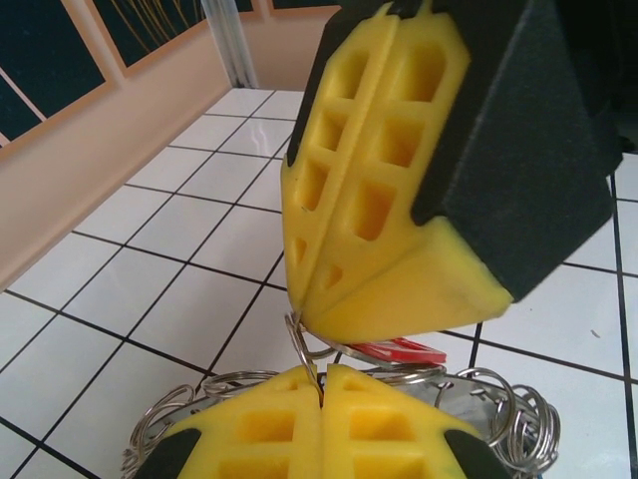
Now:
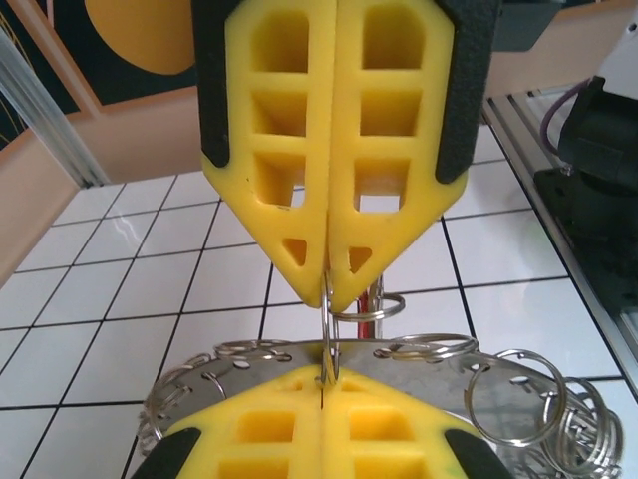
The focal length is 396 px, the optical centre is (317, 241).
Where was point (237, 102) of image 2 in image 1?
moved
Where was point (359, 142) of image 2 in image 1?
moved
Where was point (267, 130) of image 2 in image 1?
moved
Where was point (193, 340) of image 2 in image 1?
hidden
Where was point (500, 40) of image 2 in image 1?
moved
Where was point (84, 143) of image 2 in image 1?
[247, 44]
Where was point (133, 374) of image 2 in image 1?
[253, 257]
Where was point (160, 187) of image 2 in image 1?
hidden
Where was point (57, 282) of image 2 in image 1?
[201, 163]
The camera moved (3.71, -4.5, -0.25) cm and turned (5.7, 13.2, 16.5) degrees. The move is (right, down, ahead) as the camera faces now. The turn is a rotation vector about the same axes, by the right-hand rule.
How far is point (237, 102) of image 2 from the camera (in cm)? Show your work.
In image 1: it moved, so can't triangulate
Depth by eye ≈ 7.3 cm
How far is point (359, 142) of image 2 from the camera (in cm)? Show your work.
In image 1: it moved, so can't triangulate
Depth by eye ≈ 7.2 cm
